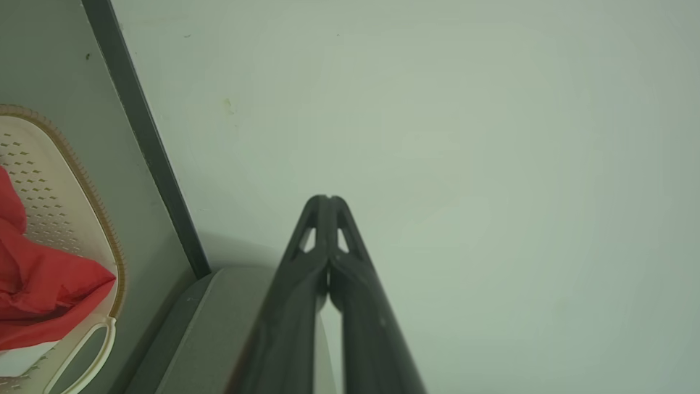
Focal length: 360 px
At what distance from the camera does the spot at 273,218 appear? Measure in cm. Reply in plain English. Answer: The spot at 273,218 appears at a camera distance of 77.0 centimeters.
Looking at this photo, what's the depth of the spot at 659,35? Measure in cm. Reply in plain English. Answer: The spot at 659,35 is at a depth of 51.8 centimeters.
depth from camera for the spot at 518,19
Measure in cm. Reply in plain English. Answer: The depth of the spot at 518,19 is 52.9 centimeters.
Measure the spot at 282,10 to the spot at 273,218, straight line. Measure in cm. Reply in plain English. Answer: The distance of the spot at 282,10 from the spot at 273,218 is about 41.4 centimeters.
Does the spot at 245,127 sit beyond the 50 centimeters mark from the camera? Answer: Yes
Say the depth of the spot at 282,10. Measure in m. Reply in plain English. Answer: The spot at 282,10 is at a depth of 0.550 meters.
